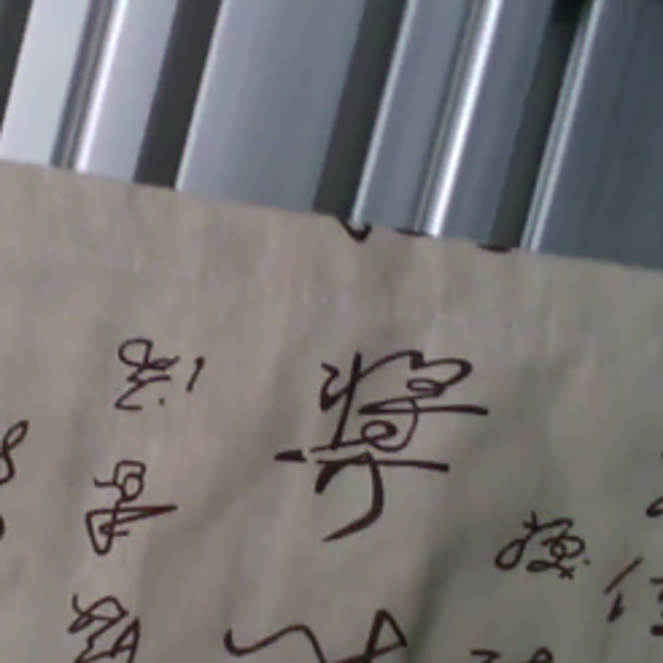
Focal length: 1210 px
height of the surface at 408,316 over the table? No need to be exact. Its height is 0mm.
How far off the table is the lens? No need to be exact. The camera is at 266mm.
